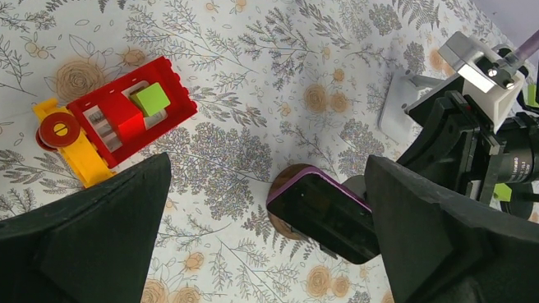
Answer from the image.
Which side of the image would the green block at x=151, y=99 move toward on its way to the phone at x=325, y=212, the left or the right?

Right

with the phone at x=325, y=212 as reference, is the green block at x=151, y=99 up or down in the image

Up

